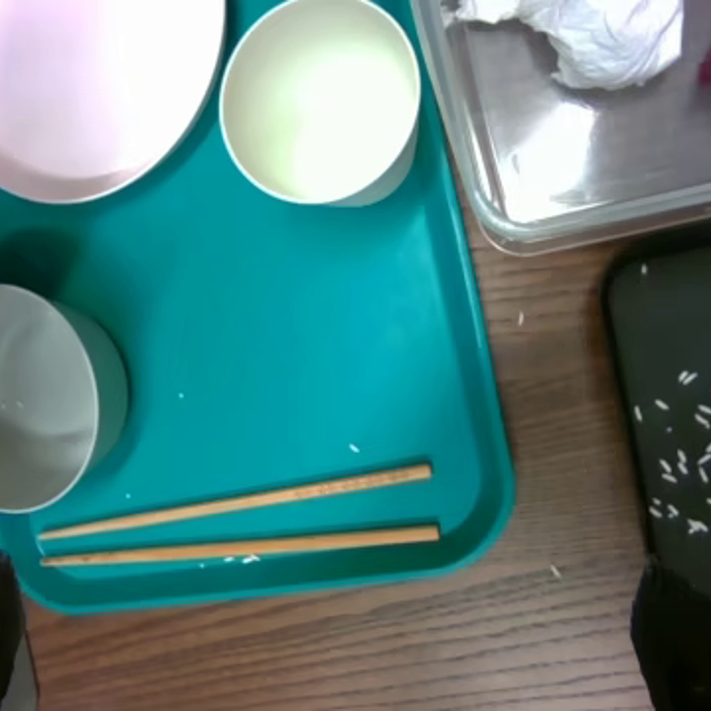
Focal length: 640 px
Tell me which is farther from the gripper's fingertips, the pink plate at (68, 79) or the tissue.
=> The pink plate.
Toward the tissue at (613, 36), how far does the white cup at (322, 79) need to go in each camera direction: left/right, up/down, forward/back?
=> Right by 0.114 m, then up by 0.021 m, then forward by 0.009 m.
